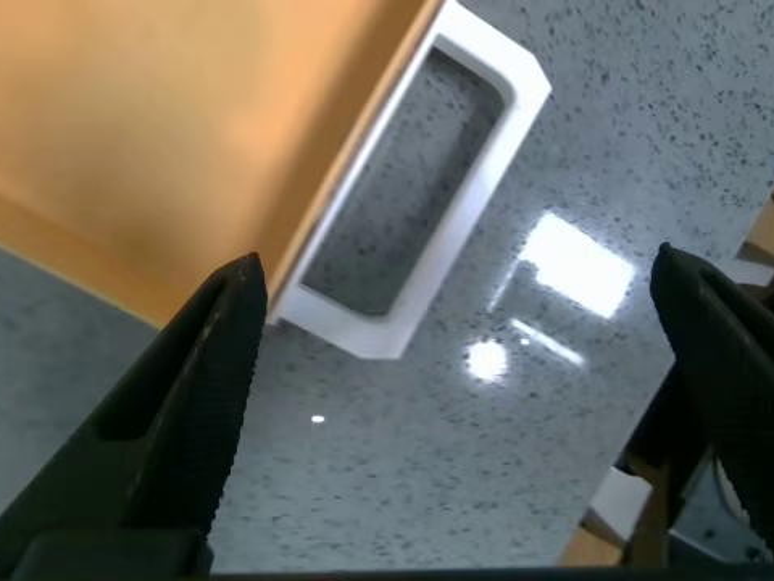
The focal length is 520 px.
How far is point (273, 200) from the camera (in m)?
0.234
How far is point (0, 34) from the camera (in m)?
0.213
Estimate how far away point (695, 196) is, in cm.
26.4
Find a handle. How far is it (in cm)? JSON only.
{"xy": [374, 338], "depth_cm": 22.2}
